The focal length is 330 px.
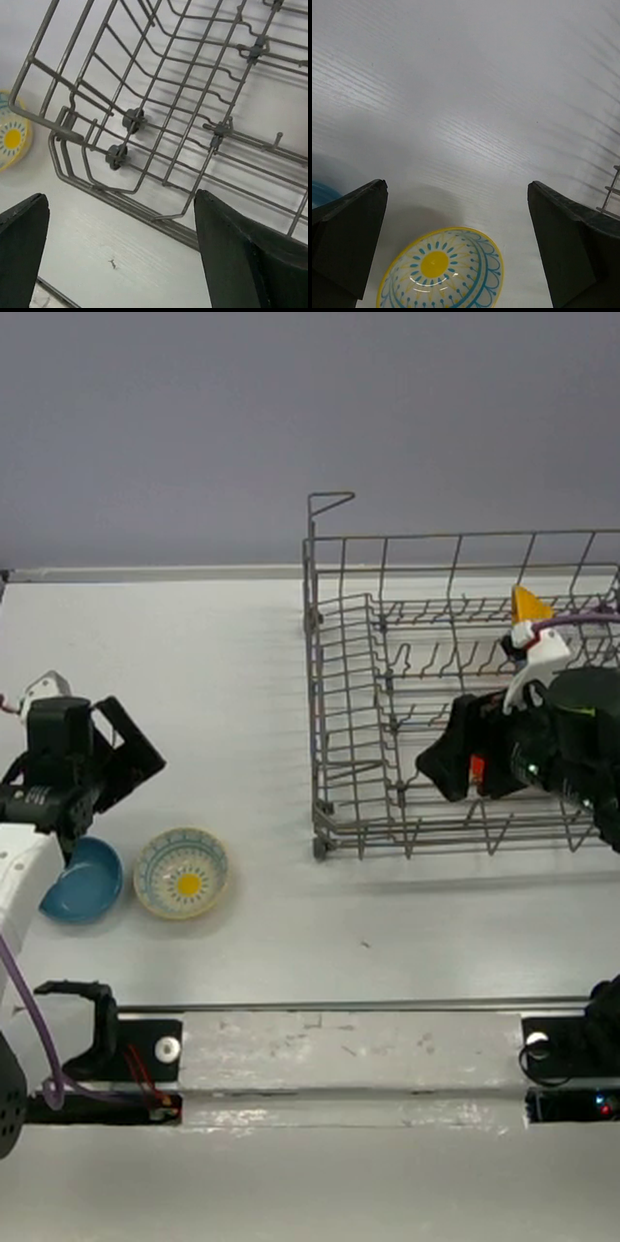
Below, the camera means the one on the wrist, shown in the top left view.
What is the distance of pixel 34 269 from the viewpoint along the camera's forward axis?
0.125 metres

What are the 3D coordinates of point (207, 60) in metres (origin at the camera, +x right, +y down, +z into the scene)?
(0.068, -0.120, 0.431)

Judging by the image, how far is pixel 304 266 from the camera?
0.066 meters

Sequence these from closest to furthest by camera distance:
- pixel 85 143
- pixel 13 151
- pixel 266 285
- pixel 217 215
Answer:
pixel 266 285
pixel 217 215
pixel 85 143
pixel 13 151

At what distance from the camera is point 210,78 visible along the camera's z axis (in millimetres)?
397

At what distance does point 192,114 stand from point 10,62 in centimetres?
32.6

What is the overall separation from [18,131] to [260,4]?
0.377 meters

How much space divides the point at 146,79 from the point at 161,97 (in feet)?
0.111

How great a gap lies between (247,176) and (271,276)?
0.333 m

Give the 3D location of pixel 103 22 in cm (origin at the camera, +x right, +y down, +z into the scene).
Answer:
(-4.7, -12.1, 30.1)

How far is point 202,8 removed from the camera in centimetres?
44.9

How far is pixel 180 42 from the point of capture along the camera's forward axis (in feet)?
1.477

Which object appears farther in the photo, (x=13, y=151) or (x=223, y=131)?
(x=13, y=151)

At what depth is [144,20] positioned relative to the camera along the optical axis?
0.472m

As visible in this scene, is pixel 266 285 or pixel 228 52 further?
pixel 228 52

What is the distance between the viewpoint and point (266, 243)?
0.286ft

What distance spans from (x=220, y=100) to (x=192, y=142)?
6.0cm

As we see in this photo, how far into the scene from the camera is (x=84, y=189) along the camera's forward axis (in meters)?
0.289

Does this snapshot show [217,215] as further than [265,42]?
No

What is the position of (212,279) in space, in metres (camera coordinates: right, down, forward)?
(0.021, 0.045, 0.121)

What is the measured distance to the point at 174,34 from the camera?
17.46 inches

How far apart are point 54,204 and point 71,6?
30.9 centimetres

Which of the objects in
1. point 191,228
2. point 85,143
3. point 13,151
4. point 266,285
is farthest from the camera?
point 13,151
